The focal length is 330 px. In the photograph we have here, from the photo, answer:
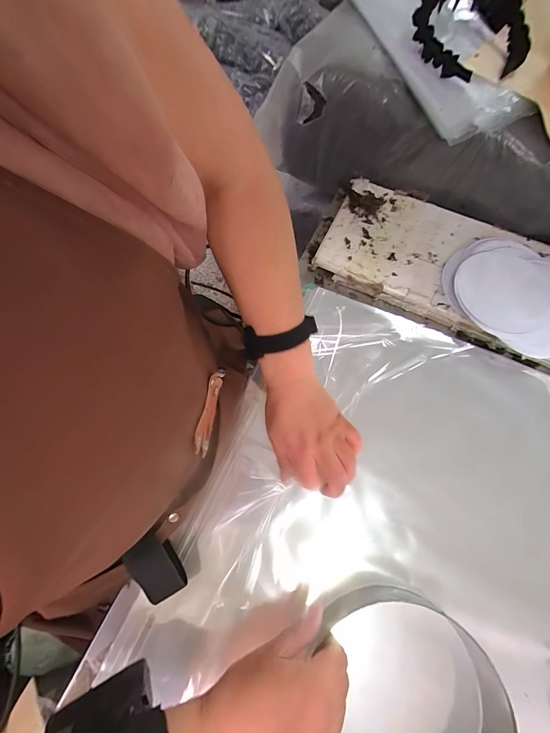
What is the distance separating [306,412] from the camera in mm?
341

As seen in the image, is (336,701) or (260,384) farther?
(260,384)

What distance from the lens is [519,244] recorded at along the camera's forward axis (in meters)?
0.45

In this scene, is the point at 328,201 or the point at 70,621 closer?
the point at 70,621

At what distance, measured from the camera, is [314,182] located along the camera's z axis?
59.3cm

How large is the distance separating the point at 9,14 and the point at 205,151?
0.436 ft

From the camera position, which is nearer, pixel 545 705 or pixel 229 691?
pixel 229 691

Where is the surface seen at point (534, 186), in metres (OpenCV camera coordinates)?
(0.340, -0.235, 0.410)

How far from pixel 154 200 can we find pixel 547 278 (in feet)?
1.64

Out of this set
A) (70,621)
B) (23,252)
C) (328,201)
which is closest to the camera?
(23,252)

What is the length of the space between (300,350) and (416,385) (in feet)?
0.53

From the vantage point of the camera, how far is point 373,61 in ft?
1.50

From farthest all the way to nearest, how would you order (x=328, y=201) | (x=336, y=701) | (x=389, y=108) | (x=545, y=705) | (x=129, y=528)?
1. (x=328, y=201)
2. (x=389, y=108)
3. (x=545, y=705)
4. (x=336, y=701)
5. (x=129, y=528)

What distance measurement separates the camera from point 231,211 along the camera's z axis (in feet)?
0.77

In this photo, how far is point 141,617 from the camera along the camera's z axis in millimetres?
343

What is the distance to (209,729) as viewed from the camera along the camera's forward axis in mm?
228

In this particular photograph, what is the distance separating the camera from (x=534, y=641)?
300 millimetres

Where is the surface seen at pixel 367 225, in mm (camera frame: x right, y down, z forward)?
(137, -207, 471)

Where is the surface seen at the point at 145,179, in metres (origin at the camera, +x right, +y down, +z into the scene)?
(-0.056, -0.082, 0.145)

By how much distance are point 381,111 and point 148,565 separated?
611 mm

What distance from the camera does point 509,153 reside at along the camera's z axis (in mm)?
405

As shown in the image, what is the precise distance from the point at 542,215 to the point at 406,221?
17.8cm

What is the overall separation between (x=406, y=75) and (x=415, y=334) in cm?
36.5
